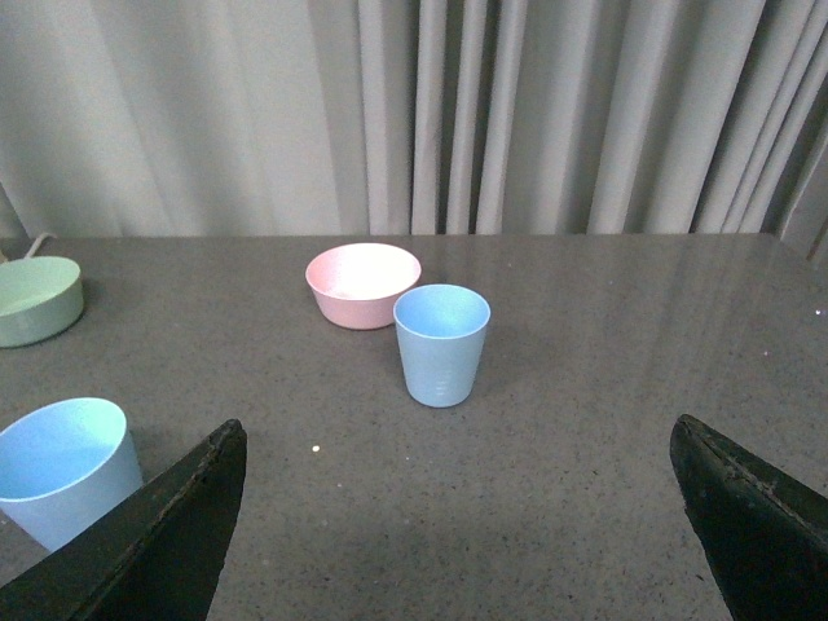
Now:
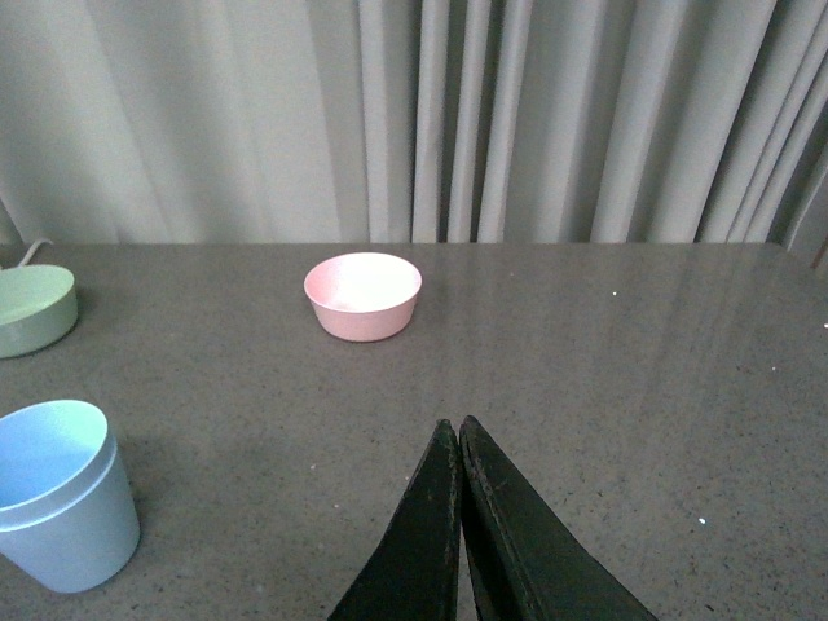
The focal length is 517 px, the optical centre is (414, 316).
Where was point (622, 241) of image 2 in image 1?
[619, 232]
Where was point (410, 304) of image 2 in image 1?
[409, 293]
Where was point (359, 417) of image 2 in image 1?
[360, 401]
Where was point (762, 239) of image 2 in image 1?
[756, 230]
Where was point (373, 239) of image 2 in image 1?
[373, 231]
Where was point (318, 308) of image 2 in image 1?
[320, 297]
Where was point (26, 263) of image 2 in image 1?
[32, 255]
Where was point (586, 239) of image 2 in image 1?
[583, 231]
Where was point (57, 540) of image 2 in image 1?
[72, 512]
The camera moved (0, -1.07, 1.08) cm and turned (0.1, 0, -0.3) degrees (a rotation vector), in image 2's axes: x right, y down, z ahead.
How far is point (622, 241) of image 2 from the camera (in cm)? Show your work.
Same point in image 1: (619, 232)
Lens distortion: small
With the camera's turn undone = (619, 232) rotated by (-0.1, 0, 0.3) degrees = (619, 234)
Parallax in y = 234 - 241 = -7 px, too small to triangulate
Depth by eye ~ 73.1 cm
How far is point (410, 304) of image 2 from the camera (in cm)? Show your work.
Same point in image 1: (409, 293)
Lens distortion: small
With the camera's turn undone = (409, 293) rotated by (-0.1, 0, 0.3) degrees = (409, 294)
Parallax in y = 294 - 304 = -10 px
Pixels from centre = 294 - 316 = -22 px
Depth = (focal length * move down - pixels from centre * move ahead) / parallax = (517 * (-1.07) - (-22) * 1.08) / (-10) = (-553.19 - (-23.76)) / (-10) = -529.43 / (-10) = 52.9 cm
